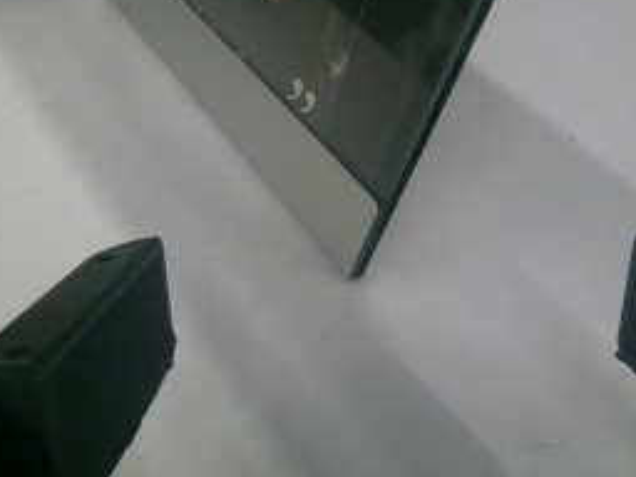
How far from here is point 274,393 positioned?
0.128 meters

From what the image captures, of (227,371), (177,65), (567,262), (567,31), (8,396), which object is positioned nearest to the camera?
(8,396)

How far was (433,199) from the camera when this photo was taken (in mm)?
164

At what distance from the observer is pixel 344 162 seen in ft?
0.422

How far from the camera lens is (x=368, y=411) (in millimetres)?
127

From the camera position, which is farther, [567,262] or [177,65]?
[177,65]

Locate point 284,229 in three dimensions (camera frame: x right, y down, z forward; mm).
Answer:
(-9, -3, 154)

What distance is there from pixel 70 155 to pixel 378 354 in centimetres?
10.7

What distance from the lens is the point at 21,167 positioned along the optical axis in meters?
0.160

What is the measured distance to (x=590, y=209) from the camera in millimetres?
166

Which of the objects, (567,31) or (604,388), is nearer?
(604,388)

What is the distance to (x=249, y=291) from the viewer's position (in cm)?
14.2

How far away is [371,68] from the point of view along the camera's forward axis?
110 mm

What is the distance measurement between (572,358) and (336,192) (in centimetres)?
7.5

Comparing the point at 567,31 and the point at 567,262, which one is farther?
the point at 567,31

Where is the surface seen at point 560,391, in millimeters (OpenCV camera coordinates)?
(61, 38, 133)

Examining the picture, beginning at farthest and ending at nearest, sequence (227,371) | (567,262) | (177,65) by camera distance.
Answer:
(177,65), (567,262), (227,371)

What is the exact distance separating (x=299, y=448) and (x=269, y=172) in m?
0.076

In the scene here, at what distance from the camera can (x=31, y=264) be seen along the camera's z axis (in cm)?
14.2

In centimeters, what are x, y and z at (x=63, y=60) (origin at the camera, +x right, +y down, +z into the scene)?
(-8.6, -6.1, 18.6)

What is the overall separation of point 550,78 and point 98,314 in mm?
190

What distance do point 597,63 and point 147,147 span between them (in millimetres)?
176

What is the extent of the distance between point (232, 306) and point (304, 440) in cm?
3.8
